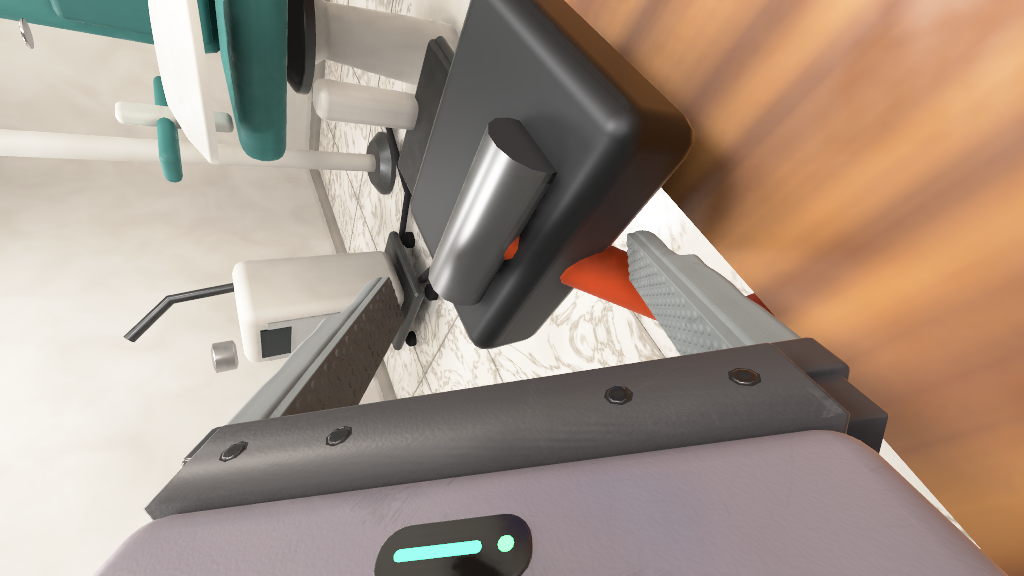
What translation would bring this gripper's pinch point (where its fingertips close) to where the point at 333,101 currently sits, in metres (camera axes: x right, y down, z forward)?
(-0.516, -0.536, 0.954)

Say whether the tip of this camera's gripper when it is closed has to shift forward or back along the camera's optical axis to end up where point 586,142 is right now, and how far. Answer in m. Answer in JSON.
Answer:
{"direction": "back", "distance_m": 0.044}

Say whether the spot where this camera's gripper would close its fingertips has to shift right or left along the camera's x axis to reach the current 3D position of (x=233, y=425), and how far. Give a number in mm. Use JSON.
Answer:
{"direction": "left", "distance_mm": 56}

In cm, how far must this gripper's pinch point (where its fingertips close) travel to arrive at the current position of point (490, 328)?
4.4

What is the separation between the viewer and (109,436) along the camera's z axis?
88.72 inches

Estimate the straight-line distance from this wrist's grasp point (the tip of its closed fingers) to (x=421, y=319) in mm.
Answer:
2344

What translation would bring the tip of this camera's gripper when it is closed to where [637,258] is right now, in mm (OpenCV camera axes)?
(52, -8, -25)

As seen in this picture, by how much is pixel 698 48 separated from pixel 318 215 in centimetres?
421.5

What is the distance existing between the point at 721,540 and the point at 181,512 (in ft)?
0.264

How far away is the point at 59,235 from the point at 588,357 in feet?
12.510

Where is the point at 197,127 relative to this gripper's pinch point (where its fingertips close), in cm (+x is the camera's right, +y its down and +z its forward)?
(-76.7, -38.8, 77.5)

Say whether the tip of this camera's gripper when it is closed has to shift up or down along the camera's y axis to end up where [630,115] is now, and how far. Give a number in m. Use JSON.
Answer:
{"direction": "up", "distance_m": 0.054}

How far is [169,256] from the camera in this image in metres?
3.016

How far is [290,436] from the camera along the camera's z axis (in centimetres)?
7.4

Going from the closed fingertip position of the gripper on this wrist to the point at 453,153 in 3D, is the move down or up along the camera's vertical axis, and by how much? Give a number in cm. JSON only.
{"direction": "up", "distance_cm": 7.1}

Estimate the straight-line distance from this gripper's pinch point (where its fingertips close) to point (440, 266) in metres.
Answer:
0.039

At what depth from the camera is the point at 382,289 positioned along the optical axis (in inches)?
6.89

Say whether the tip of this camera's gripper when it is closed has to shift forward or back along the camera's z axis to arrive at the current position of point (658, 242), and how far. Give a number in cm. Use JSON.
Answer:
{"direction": "back", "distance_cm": 2.8}

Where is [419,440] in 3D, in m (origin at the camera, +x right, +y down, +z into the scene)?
(-0.016, 0.026, 0.066)

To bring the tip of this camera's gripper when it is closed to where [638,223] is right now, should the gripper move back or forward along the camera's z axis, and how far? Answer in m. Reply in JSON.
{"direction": "forward", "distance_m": 0.914}
